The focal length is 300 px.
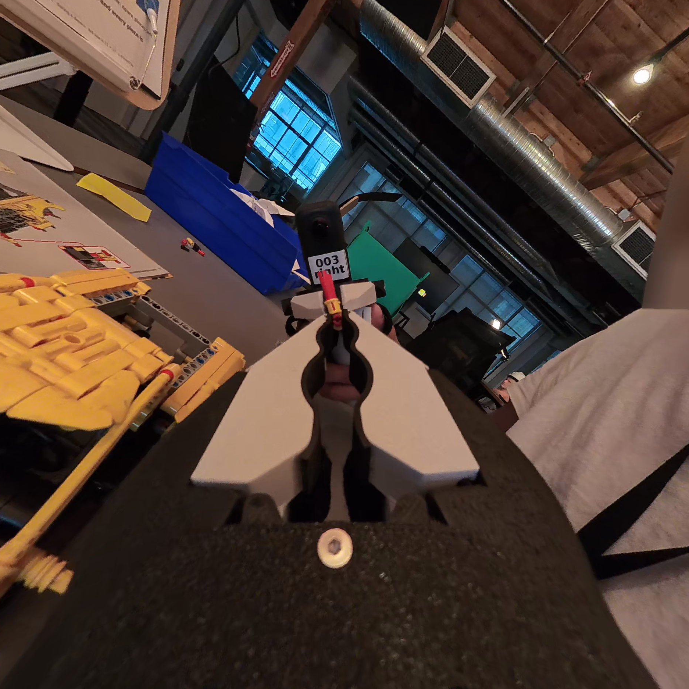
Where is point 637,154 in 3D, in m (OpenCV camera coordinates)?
(2.670, -1.739, 2.717)

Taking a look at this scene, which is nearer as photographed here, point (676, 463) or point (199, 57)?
point (676, 463)

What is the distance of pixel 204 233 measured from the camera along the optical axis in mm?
497

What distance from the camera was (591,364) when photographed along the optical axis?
1.074ft

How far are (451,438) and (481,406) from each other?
12.571 ft

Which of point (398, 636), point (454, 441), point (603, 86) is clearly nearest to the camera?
point (398, 636)

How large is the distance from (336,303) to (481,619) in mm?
122

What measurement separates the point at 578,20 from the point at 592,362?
327.1cm

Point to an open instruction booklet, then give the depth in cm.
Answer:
(46, 234), 24.9 cm

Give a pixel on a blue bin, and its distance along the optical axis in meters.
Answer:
(218,214), 0.483 meters

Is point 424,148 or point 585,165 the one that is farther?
point 424,148

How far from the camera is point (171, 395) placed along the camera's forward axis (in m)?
0.15

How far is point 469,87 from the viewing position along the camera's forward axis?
2.85 m

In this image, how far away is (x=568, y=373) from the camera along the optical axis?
13.85 inches

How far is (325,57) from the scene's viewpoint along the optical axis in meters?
4.68

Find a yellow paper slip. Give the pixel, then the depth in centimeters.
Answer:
(113, 197), 39.3 centimeters

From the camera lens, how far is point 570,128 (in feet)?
10.94

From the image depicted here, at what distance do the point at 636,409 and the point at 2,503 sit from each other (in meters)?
0.39

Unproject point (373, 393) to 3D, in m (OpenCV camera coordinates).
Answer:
(0.008, 0.014, 0.087)

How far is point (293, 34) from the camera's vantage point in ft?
11.47

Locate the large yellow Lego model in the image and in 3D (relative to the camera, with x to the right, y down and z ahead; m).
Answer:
(65,344), at (-0.103, 0.000, 0.109)
